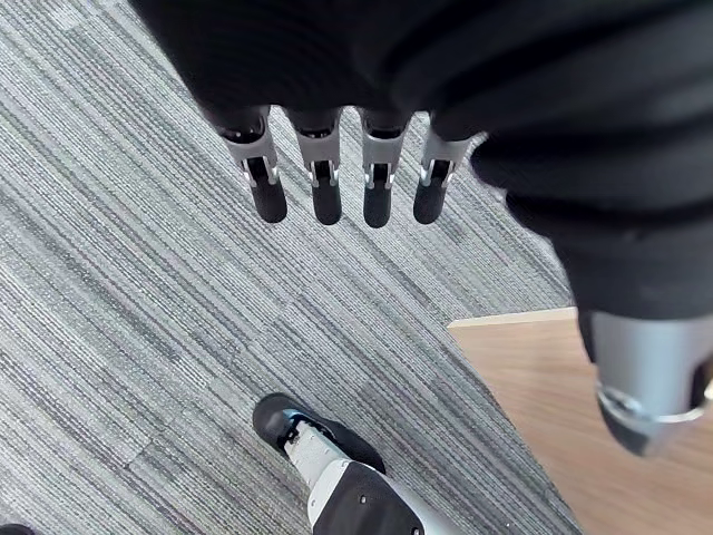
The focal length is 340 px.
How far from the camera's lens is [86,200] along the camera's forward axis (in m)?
0.44

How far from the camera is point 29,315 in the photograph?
0.41m

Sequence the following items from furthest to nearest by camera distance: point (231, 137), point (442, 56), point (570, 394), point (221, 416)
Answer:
point (221, 416)
point (570, 394)
point (231, 137)
point (442, 56)

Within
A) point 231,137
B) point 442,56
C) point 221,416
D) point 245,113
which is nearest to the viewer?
point 442,56

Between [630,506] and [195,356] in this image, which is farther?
[195,356]

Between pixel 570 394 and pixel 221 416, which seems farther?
pixel 221 416

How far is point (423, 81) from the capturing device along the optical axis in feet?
0.16

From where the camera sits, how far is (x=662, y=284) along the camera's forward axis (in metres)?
0.04

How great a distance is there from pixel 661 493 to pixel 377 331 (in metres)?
0.33

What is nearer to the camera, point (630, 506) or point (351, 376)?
point (630, 506)

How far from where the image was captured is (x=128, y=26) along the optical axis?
1.587 feet

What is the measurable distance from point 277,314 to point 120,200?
0.837ft

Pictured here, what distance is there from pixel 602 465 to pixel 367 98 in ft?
1.37

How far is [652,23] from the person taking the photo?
1.25 inches

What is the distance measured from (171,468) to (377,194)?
44.1cm

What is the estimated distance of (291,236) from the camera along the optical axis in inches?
19.30

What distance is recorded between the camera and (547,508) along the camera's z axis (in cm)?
50.8

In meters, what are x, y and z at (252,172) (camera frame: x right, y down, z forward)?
(-0.048, -0.043, 0.140)

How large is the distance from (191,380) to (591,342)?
0.48m

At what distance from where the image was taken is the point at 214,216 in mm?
470

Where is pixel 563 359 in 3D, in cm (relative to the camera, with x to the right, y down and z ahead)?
(16.8, 7.0, 29.3)

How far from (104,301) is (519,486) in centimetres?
62.7

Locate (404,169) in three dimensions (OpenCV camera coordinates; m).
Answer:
(0.061, -0.175, 0.551)
